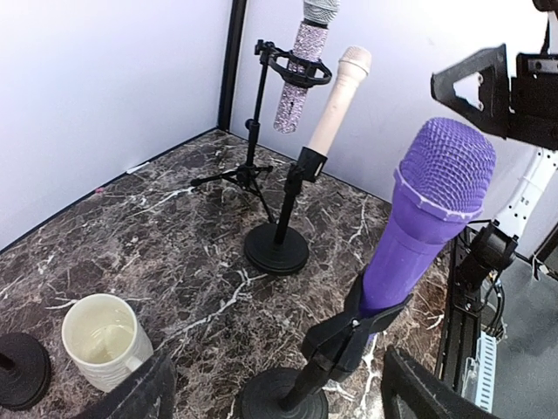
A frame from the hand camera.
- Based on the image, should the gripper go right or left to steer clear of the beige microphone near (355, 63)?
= left
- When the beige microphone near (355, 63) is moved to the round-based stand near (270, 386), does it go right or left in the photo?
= left
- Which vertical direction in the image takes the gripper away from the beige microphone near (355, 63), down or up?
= down
